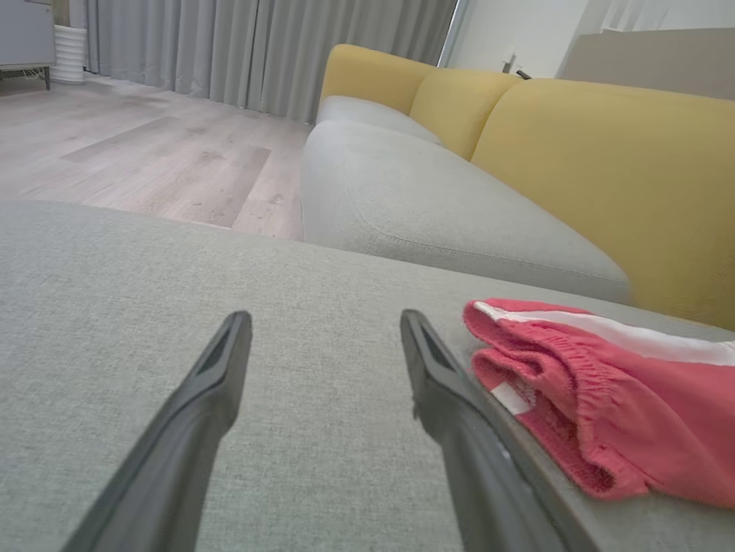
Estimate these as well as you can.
What's the depth of pixel (716, 62) in this frame? [m] Roughly is fine. Reply in plain English.
The range from the camera to pixel (716, 62) is 1.06 m.
Of pixel (474, 420) and pixel (316, 71), which has the smaller depth? Reply in plain English.
Measured from the camera, the closer of pixel (474, 420) and pixel (316, 71) is pixel (474, 420).
Any idea how far pixel (378, 145) is from pixel (69, 99)? [m] Roughly is fine. Reply in plain English.
As the crow flies, pixel (378, 145) to pixel (69, 99) is 2.21 m.
Tell me how far it is between pixel (316, 71) and pixel (520, 337). [m] Roughly is fine. Reply in plain English.
Measured point to point, pixel (316, 71) and pixel (520, 337) are 3.60 m apart.
Pixel (69, 99) vs pixel (515, 497), which is nearer the lens? Reply in plain English.
Of the two, pixel (69, 99) and pixel (515, 497), the one nearest the camera is pixel (515, 497).
